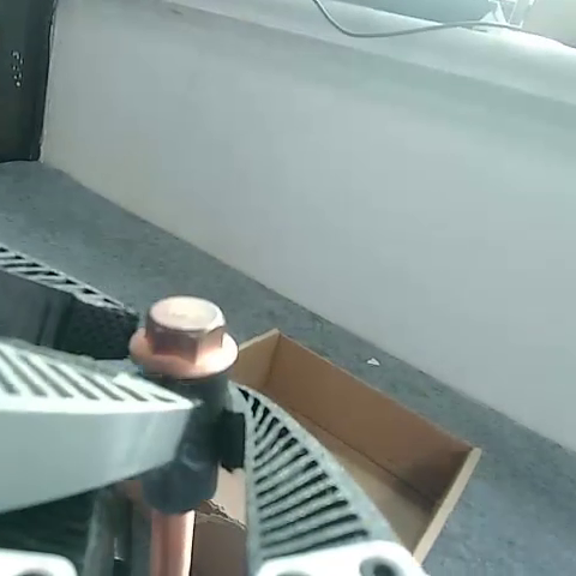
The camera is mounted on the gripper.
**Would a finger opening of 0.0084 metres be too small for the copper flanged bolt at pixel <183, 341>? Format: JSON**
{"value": true}

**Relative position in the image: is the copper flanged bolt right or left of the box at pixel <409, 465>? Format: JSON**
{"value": "left"}

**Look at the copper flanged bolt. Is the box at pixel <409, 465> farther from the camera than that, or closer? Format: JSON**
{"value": "farther"}

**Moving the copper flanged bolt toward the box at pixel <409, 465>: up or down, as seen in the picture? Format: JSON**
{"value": "down"}

